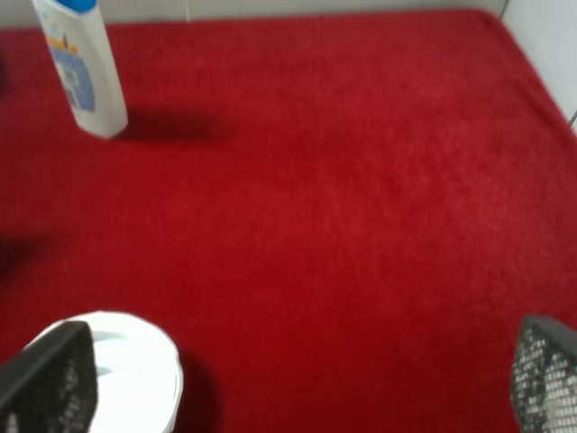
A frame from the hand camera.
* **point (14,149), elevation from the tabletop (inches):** 0
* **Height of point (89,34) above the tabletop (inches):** 4
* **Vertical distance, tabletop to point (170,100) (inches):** 0
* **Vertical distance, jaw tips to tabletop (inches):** 10
